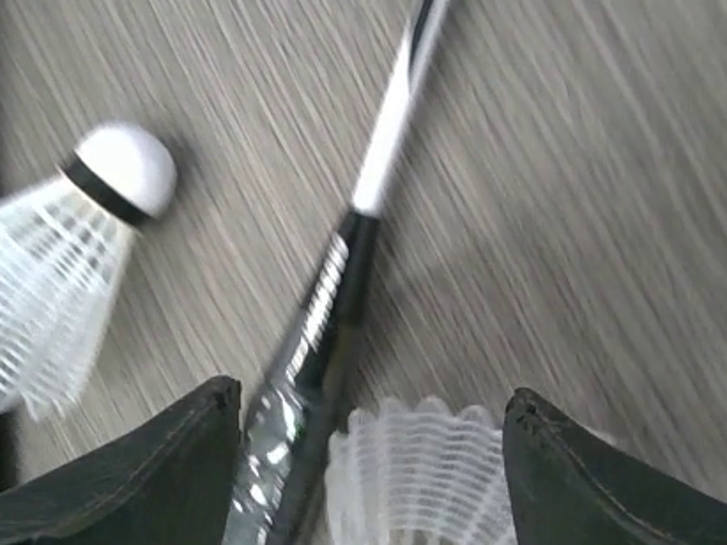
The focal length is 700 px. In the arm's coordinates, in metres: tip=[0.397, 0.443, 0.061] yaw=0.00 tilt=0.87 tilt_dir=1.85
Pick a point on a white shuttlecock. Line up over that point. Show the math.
White shuttlecock: at (7, 291)
Where the gripper would land: (413, 374)
Error right in the image ≈ -0.097 m
Error up in the image ≈ 0.022 m
Image right, in the arm's axes = (cos(yaw), sin(yaw)) = (cos(0.00), sin(0.00)) = (1.000, 0.000)
Image up, in the arm's axes = (-sin(yaw), cos(yaw)) = (0.000, 1.000)
Move = error right × image right + error up × image up = -0.097 × (1.000, 0.000) + 0.022 × (0.000, 1.000) = (-0.097, 0.022) m
New position = tip + move = (0.397, 0.443) + (-0.097, 0.022) = (0.300, 0.465) m
Length of the move = √((-0.097)² + 0.022²) = 0.099 m
Lined up before moving (within 0.02 m)? 0.099 ≥ 0.02, so no
